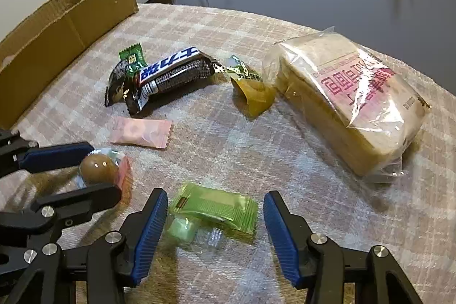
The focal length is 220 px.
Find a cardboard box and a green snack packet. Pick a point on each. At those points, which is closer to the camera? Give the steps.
Cardboard box: at (61, 29), depth ≈ 18.9 cm
Green snack packet: at (234, 210), depth ≈ 11.3 cm
Depths: 11.3 < 18.9
Closer to the camera: green snack packet
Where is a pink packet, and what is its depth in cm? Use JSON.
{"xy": [144, 132], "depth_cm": 15.4}
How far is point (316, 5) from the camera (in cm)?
50.9
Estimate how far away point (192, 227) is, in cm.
11.5
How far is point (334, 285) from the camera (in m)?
0.049
